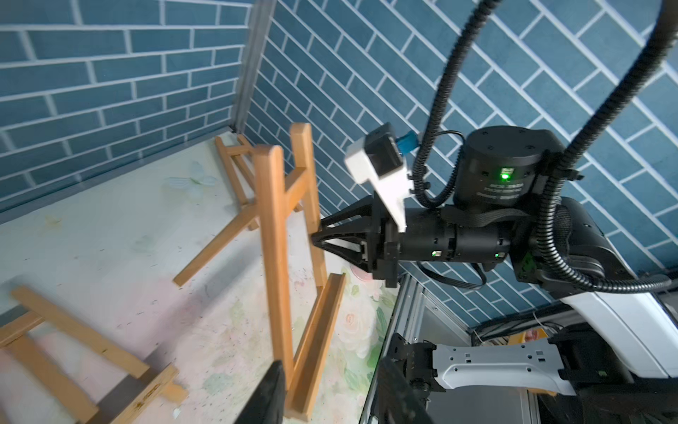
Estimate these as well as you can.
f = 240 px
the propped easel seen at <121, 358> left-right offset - 314 millimeters to the left.
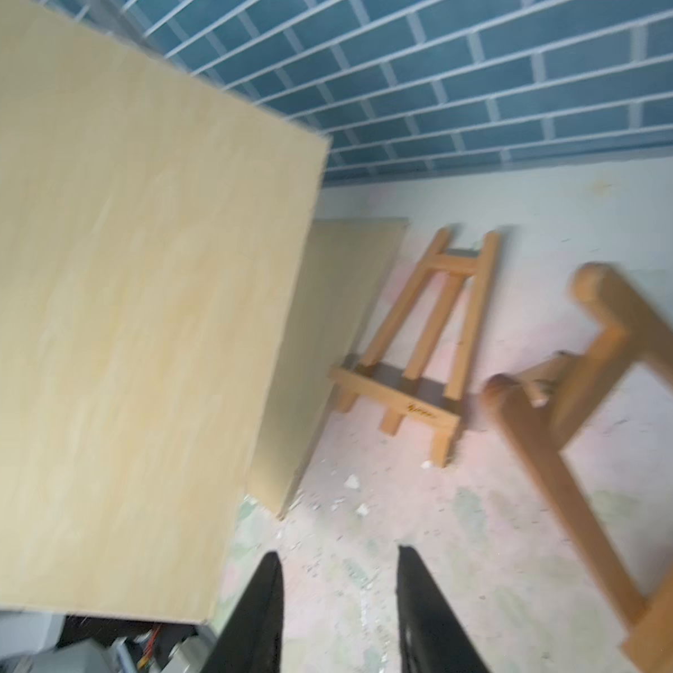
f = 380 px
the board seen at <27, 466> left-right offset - 226 millimeters to the left.
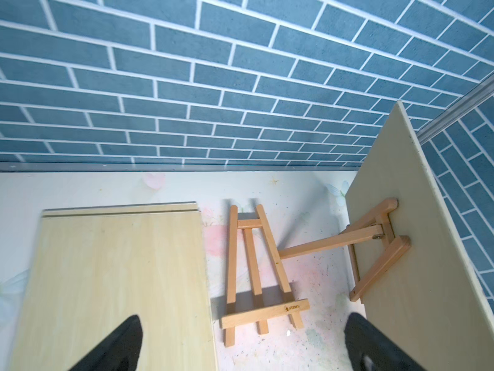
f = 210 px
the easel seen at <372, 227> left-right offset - 235 millimeters to the right.
